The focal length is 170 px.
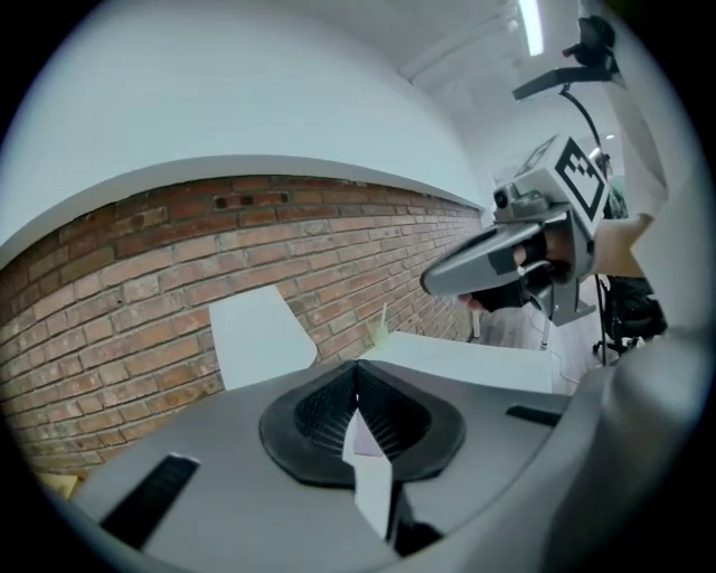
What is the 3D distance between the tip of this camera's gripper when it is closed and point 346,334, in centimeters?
50.5

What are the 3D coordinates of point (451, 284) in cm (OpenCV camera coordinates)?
(7.8, 0.2, 12.9)

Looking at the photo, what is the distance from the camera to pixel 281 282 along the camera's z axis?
1.543ft

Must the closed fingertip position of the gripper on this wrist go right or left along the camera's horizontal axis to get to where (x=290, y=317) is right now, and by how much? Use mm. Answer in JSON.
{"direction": "left", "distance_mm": 141}

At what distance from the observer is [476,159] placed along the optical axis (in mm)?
2306

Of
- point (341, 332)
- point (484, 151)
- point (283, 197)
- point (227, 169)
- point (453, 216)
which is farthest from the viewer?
point (484, 151)

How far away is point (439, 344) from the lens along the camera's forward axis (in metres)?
0.55

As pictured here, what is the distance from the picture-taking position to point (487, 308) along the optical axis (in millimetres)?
158

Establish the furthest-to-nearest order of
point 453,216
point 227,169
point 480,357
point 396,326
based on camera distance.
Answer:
point 453,216 → point 396,326 → point 480,357 → point 227,169

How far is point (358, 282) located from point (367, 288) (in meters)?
0.05

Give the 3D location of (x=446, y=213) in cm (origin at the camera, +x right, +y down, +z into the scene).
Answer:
(80.9, -62.7, 135.4)

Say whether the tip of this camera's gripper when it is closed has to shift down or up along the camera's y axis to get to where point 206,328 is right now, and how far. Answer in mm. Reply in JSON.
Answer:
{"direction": "down", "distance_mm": 62}

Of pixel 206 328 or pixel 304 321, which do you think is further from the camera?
pixel 304 321

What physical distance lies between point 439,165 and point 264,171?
1.23m

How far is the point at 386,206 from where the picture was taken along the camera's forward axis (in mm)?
797

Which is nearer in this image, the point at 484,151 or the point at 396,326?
the point at 396,326

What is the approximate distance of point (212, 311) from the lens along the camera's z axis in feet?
0.82

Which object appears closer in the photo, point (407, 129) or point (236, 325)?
point (236, 325)

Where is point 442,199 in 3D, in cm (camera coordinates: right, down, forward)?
(76.4, -74.3, 132.9)

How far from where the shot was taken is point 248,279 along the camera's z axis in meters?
0.41

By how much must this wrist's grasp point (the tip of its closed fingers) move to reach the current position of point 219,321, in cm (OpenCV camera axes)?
(-24.8, 1.5, 13.5)

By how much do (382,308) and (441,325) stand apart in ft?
2.06

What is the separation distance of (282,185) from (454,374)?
2.519 feet

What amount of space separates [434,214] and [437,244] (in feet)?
0.80

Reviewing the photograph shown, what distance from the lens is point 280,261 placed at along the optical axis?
47.2 centimetres

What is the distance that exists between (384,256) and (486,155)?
349.2cm

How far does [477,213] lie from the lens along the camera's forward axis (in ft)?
7.71
